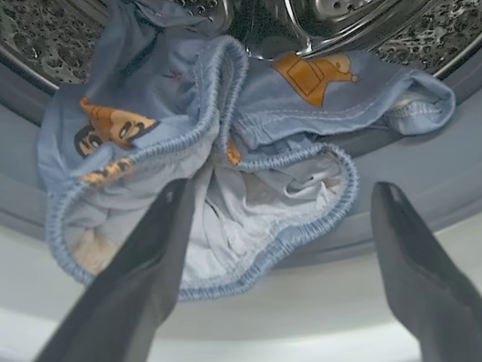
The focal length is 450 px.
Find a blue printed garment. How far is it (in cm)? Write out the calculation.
Position in the image: (192, 113)
Edge pixels: (42, 120), (353, 201)
Apparent size = sqrt((353 - 42)**2 + (201 - 120)**2) = 321 px
True size ~ 15.3 cm
Depth = focal length * true size / apparent size = 450 * 15.3 / 321 = 21.4 cm
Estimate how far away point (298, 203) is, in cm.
21.7
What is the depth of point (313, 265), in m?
0.23
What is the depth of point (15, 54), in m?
0.23
